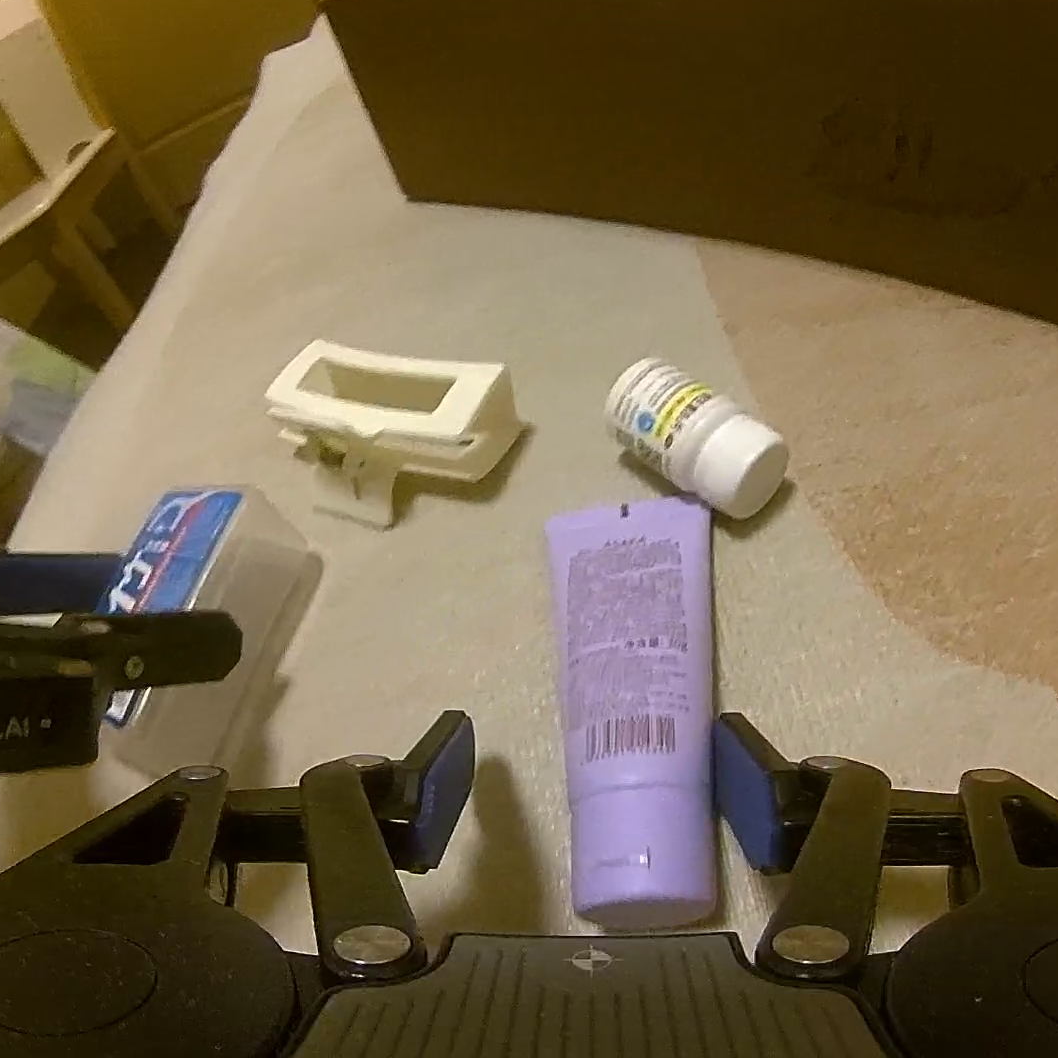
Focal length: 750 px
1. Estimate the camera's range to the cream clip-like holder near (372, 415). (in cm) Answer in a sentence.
The cream clip-like holder near (372, 415) has a depth from the camera of 21.2 centimeters.
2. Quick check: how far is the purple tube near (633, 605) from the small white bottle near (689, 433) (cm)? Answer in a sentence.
Between the purple tube near (633, 605) and the small white bottle near (689, 433), the distance is 5.3 centimeters.
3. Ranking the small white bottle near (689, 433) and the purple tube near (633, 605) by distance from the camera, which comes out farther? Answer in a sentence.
Of the small white bottle near (689, 433) and the purple tube near (633, 605), the one sitting further away is the small white bottle.
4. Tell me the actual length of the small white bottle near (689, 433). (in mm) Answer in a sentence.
Tip to tip, the small white bottle near (689, 433) measures about 52 millimeters.
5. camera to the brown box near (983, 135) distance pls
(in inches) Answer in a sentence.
The brown box near (983, 135) appears at a camera distance of 6.9 inches.
